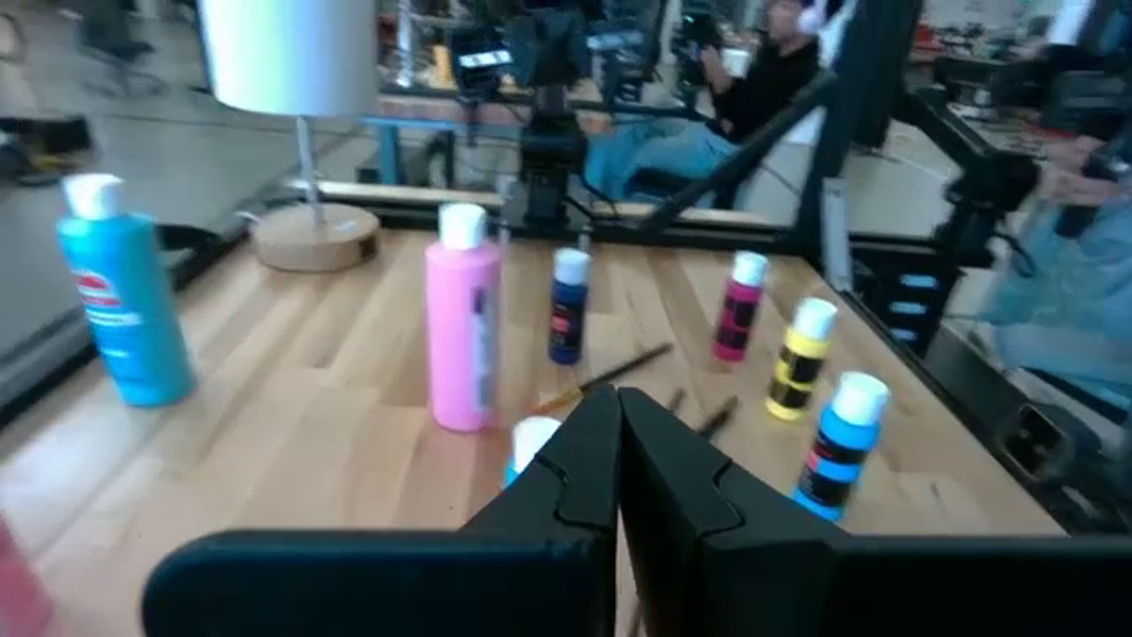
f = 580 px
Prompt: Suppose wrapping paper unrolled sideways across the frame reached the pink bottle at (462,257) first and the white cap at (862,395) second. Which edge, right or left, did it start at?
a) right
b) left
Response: b) left

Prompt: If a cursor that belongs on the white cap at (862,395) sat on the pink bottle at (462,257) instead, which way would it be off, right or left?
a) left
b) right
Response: a) left

